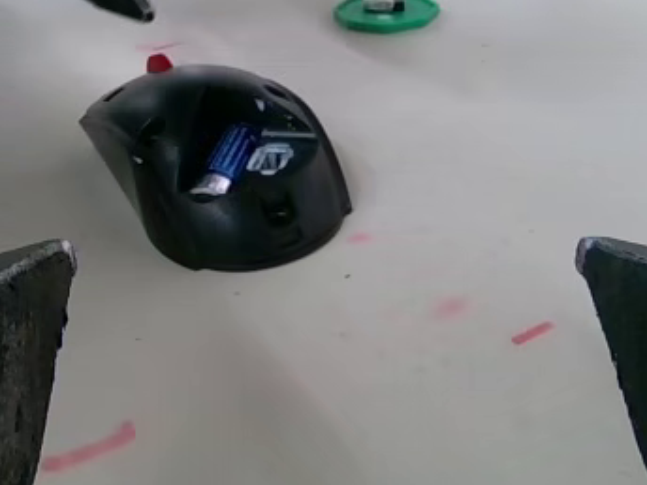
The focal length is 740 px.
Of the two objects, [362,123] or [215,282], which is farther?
[362,123]

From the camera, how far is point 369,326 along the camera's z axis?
0.581 feet

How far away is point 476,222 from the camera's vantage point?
21.1cm

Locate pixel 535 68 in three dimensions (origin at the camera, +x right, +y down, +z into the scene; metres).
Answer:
(0.082, -0.068, 0.291)

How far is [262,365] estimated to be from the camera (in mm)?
166

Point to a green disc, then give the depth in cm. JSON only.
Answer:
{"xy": [386, 21], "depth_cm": 33.0}

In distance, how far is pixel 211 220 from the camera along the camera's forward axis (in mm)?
195

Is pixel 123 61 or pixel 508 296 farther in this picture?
pixel 123 61

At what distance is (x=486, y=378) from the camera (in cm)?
16.2

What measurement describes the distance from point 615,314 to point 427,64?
0.22 metres

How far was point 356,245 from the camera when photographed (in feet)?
0.67

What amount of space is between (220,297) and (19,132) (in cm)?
12.5

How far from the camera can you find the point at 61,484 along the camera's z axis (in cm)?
13.9

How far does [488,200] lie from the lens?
22.0cm

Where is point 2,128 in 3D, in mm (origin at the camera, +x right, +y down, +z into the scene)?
(-119, -42, 264)

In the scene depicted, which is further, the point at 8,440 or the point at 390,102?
the point at 390,102

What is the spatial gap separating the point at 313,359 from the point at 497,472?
0.152ft

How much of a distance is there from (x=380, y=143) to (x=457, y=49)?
8.5cm
